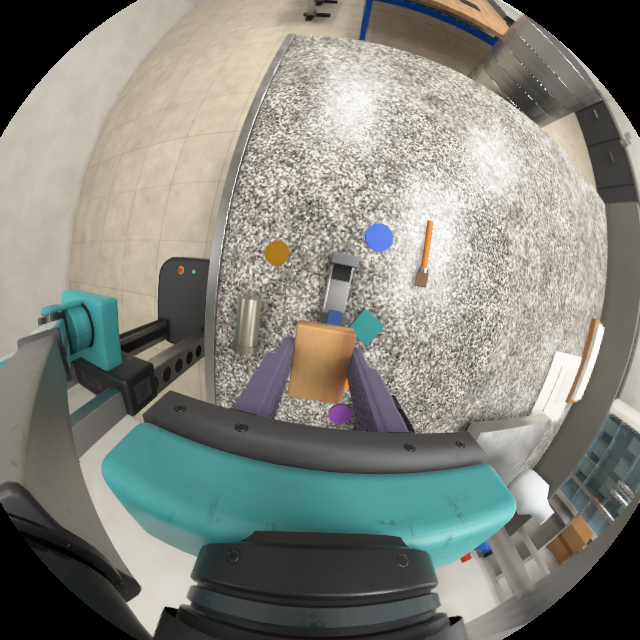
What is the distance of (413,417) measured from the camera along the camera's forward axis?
60.0 centimetres

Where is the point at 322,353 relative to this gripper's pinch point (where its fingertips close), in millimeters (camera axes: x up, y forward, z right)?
(4, -21, 1)

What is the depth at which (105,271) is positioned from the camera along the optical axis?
136.9 cm

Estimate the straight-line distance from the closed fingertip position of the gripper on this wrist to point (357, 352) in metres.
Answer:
0.04

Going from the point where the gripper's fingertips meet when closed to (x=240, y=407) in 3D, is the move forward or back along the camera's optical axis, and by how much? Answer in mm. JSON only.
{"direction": "back", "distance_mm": 117}

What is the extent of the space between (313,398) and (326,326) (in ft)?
0.22

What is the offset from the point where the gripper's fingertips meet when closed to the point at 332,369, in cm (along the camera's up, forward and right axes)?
(-1.1, -1.8, 0.9)

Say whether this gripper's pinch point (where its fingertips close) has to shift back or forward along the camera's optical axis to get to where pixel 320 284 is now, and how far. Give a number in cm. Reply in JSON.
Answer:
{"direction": "forward", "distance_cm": 31.0}

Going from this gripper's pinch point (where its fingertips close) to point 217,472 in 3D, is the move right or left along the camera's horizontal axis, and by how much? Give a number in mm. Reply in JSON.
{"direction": "left", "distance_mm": 28}

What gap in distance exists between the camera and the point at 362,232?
0.49 m

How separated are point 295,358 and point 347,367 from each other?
0.149 feet

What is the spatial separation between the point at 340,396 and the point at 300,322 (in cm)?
7.7

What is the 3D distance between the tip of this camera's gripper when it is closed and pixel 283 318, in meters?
0.34

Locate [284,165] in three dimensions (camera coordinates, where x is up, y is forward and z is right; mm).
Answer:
(380, 450, -87)

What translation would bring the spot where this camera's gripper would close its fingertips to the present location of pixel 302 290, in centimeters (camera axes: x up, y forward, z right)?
(10.1, 31.4, -4.3)

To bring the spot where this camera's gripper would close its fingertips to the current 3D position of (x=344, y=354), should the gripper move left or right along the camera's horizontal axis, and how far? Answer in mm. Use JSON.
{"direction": "right", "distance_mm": 19}

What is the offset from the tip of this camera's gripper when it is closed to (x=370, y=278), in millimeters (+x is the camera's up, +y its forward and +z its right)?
(130, 306, 119)

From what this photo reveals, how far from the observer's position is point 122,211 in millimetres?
1253

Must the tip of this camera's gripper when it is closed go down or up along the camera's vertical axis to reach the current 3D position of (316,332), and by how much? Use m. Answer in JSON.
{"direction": "up", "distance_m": 0.021}

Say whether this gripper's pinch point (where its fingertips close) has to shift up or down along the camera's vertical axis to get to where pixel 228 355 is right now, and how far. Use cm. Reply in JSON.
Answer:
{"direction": "down", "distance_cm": 6.4}
